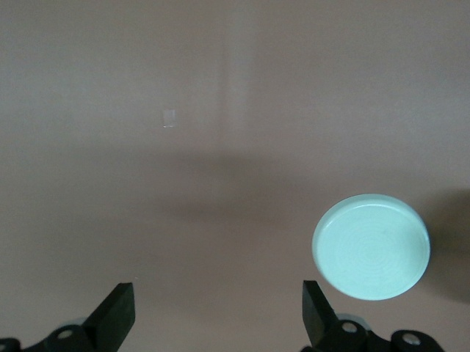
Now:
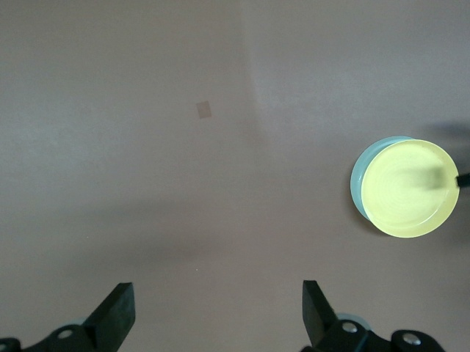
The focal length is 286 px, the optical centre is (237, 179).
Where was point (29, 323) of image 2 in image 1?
out of view
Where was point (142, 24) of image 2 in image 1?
[123, 14]
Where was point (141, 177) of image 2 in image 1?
[102, 172]
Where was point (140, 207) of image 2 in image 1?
[98, 201]
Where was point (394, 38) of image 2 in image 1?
[407, 74]
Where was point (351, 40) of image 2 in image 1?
[351, 68]
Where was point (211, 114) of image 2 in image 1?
[177, 123]
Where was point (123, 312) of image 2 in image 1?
on the gripper
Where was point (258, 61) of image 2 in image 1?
[236, 74]
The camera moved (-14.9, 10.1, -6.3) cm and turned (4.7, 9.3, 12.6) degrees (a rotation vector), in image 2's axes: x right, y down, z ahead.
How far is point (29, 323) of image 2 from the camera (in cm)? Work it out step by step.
Match in image 1: out of view, so can't triangulate
Depth by eye ~ 59.7 cm
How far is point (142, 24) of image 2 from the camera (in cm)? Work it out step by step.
Match in image 1: (123, 14)
Lens distortion: small
Without the rotation = (123, 14) rotated by (-4.7, -9.3, -12.6) degrees = (38, 65)
Parallax in x = 38 - 142 = -104 px
Pixels from centre = 38 - 237 = -199 px
Depth = (focal length * move right - pixels from centre * move ahead) / parallax = (286 * (-14.9) - (-199) * (-6.3)) / (-104) = (-4261.4 - 1253.7) / (-104) = -5515.1 / (-104) = 53.0 cm
